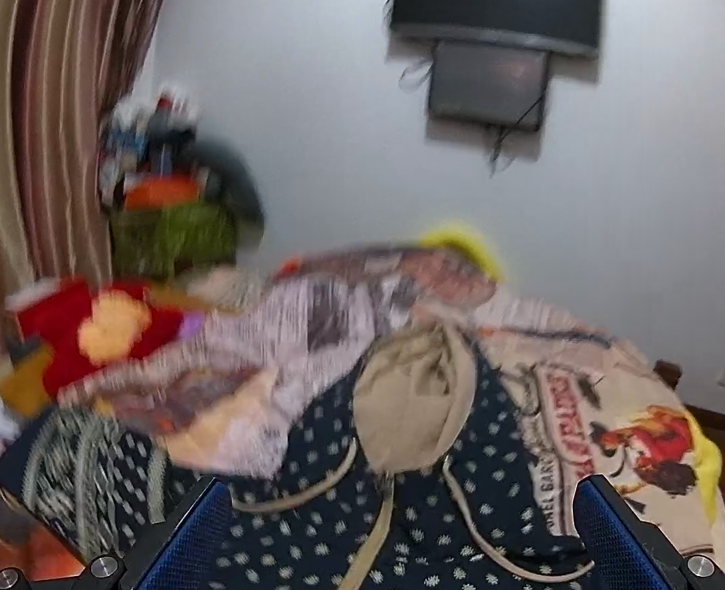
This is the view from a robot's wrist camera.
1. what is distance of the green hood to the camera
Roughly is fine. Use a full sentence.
I'd need a view that shows the green hood, and this one doesn't.
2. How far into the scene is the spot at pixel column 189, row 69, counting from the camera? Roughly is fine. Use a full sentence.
Seen from the camera, the spot at pixel column 189, row 69 lies at a depth of 169 cm.
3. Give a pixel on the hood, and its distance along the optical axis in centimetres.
column 416, row 394, 42 cm
